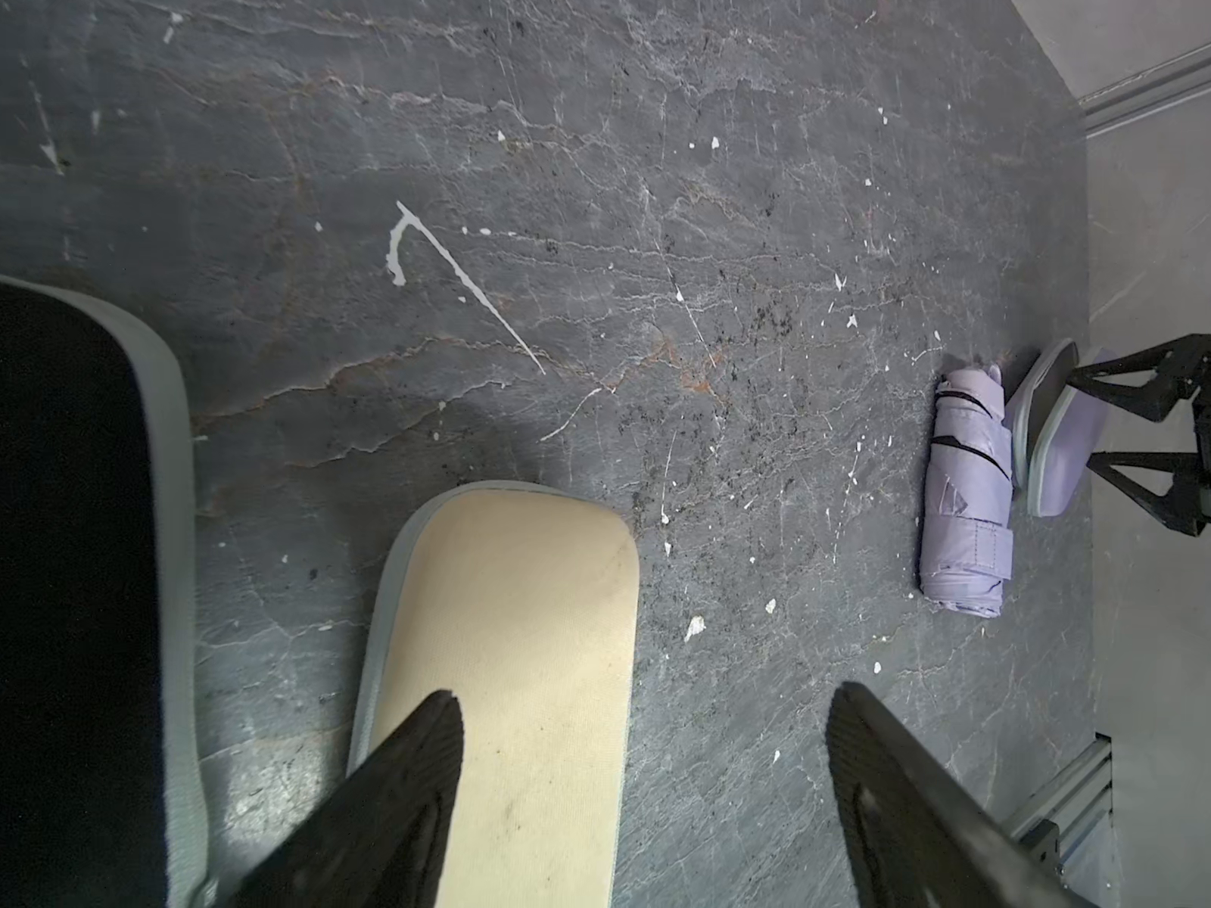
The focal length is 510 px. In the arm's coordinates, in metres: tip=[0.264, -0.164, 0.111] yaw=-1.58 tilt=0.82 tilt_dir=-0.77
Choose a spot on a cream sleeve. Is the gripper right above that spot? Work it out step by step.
Cream sleeve: pixel (520, 598)
Going straight down, the gripper lands at: (530, 650)
Offset right in the image ≈ -0.003 m
Offset up in the image ≈ 0.014 m
Image right, in the arm's axes = (cos(yaw), sin(yaw)) = (cos(-1.58), sin(-1.58)) = (-0.009, -1.000)
Image up, in the arm's axes = (-sin(yaw), cos(yaw)) = (1.000, -0.009)
Move = offset right × image right + offset up × image up = -0.003 × (-0.009, -1.000) + 0.014 × (1.000, -0.009) = (0.014, 0.003) m
Goal = tip + move = (0.264, -0.164) + (0.014, 0.003) = (0.278, -0.161) m
Length of the move = √(0.014² + 0.003²) = 0.014 m
Lined up (within 0.02 m)? 0.014 < 0.02, so yes
